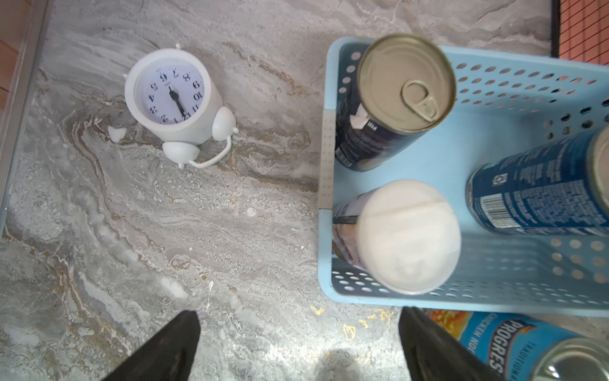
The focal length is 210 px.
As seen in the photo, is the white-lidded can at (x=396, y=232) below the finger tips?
No.
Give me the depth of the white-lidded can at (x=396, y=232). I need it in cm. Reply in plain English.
Looks like 12.9 centimeters.
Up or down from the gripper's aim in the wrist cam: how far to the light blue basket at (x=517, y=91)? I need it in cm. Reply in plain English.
7.7 centimeters up in the tool frame.
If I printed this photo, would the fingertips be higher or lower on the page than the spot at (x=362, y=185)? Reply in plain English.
In the photo, the fingertips appear lower than the spot at (x=362, y=185).
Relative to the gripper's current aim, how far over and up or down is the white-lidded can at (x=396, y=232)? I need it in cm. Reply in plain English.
Slide 5.9 centimeters to the right and 1.1 centimeters up.
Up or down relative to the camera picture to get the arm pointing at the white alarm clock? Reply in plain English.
Up, toward the white alarm clock.
